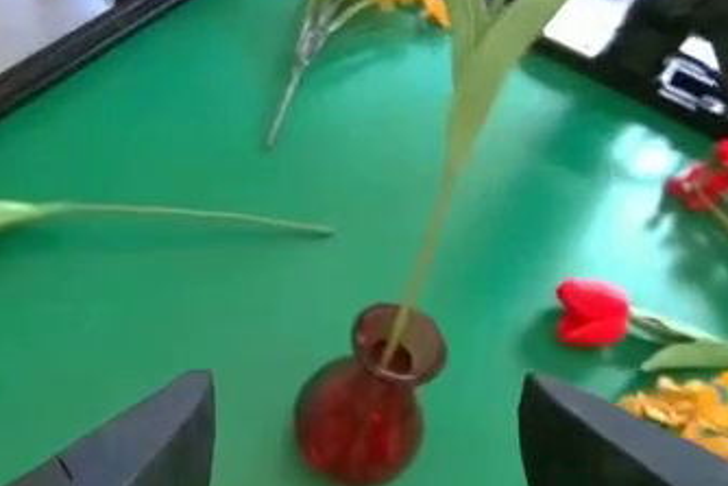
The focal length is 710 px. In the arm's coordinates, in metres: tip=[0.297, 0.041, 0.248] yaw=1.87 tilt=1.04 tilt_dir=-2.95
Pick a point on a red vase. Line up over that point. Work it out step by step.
Red vase: at (365, 404)
Spot straight below the gripper: below the image
Error right in the image ≈ 0.068 m
Error up in the image ≈ 0.117 m
Image right, in the arm's axes = (cos(yaw), sin(yaw)) = (cos(1.87), sin(1.87)) = (-0.295, 0.956)
Image up, in the arm's axes = (-sin(yaw), cos(yaw)) = (-0.956, -0.295)
Move = error right × image right + error up × image up = 0.068 × (-0.295, 0.956) + 0.117 × (-0.956, -0.295) = (-0.132, 0.030) m
Target = tip + move = (0.297, 0.041) + (-0.132, 0.030) = (0.165, 0.071) m
Distance to move = √((-0.132)² + 0.030²) = 0.135 m
Lined up already (within 0.02 m)? 0.135 ≥ 0.02, so no
